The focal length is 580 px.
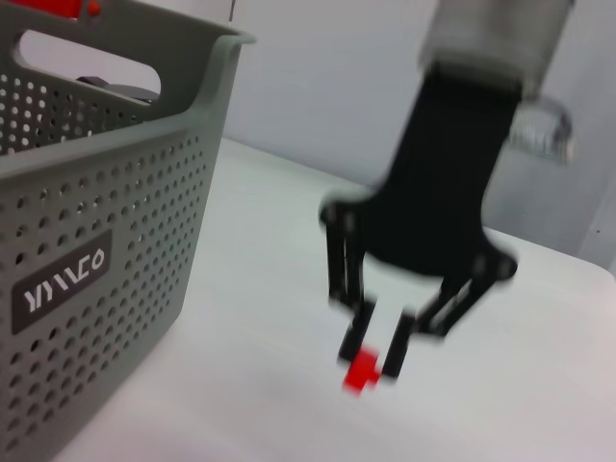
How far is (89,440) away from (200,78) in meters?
0.221

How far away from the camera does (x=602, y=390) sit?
1.509ft

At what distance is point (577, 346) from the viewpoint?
1.704 feet

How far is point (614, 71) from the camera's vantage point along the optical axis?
81.6 cm

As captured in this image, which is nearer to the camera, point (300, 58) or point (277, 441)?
point (277, 441)

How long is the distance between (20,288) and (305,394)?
0.679 ft

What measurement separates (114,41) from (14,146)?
0.113 m

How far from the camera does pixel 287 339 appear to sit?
16.43 inches

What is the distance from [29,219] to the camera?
0.195 meters

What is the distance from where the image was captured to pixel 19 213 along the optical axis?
189 mm

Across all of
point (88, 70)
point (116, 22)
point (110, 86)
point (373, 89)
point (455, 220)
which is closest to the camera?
point (455, 220)

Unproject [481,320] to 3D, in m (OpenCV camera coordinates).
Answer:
(0.159, 0.075, 0.522)

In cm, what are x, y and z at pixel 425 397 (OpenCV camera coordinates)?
(8.3, 10.9, 39.4)

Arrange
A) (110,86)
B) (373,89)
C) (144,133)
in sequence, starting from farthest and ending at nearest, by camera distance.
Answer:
(373,89) > (110,86) > (144,133)

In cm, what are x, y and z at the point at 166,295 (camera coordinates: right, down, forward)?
(-7.9, 3.5, 34.3)

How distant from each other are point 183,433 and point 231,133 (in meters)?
0.627

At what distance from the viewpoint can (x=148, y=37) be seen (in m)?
0.378

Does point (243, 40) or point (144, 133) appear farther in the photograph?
point (243, 40)

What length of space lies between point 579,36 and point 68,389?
30.09 inches

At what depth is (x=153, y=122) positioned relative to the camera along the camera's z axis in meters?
0.251

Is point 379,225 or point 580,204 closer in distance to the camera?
point 379,225

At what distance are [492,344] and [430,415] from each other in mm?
134

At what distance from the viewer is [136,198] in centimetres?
26.0
